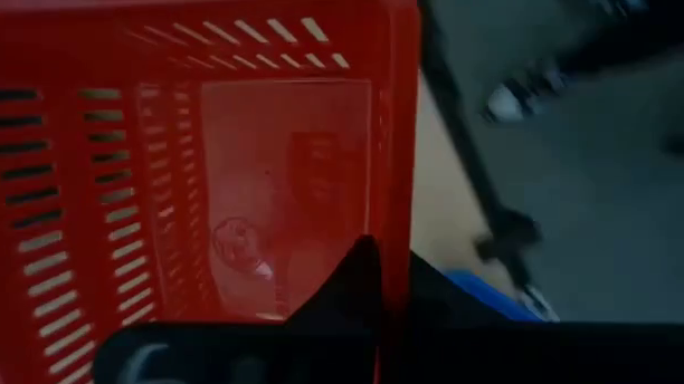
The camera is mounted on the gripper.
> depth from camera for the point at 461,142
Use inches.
13.3
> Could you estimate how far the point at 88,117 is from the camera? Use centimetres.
16.4
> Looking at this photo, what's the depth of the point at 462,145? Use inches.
13.4
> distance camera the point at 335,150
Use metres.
0.181
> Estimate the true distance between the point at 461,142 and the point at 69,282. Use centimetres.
30.6
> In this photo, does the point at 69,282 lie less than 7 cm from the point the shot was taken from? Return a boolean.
false
